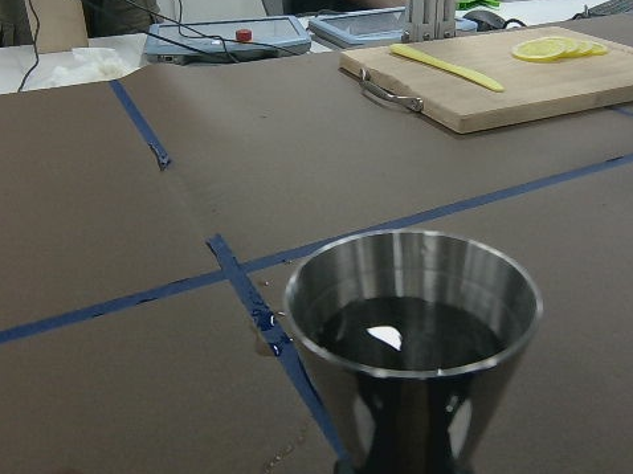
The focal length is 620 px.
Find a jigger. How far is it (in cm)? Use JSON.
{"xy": [413, 321], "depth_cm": 20.1}
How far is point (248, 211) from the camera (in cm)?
40.1
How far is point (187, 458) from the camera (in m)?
0.229
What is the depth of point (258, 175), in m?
0.450
